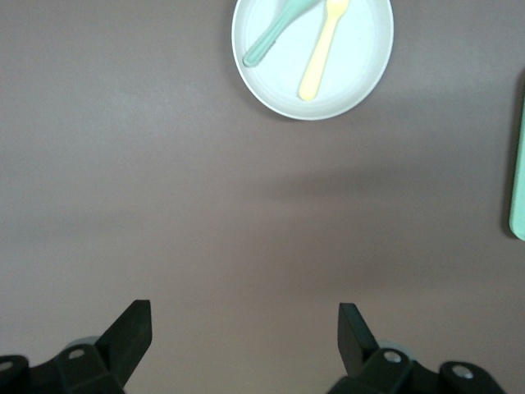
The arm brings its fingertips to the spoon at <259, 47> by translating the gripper 3mm right, 237mm up and 264mm forward.
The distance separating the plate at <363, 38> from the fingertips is 396mm.
